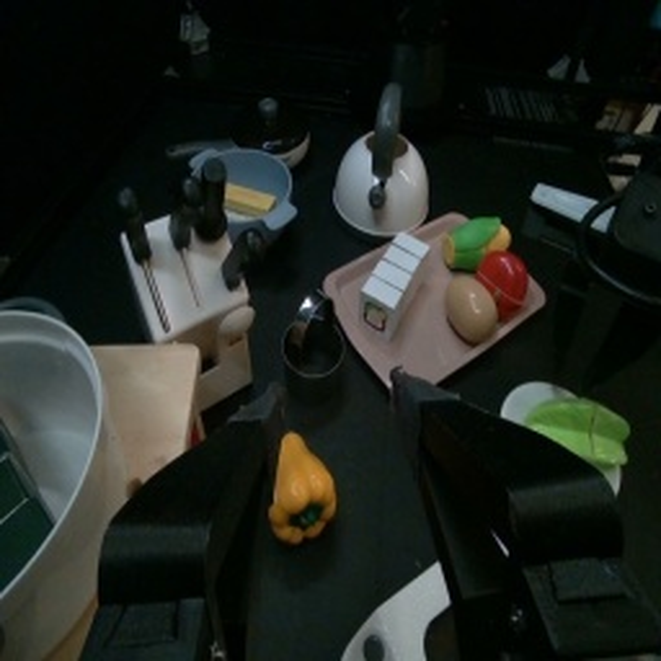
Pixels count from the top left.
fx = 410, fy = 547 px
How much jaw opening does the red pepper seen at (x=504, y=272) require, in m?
0.038 m
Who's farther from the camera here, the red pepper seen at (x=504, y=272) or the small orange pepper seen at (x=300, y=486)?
The red pepper
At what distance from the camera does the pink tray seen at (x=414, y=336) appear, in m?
0.417 m
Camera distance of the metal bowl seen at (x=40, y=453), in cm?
20.6 cm
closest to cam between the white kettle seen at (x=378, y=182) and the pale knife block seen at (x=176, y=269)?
The pale knife block
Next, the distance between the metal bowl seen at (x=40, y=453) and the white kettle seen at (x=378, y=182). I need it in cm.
37.3 cm
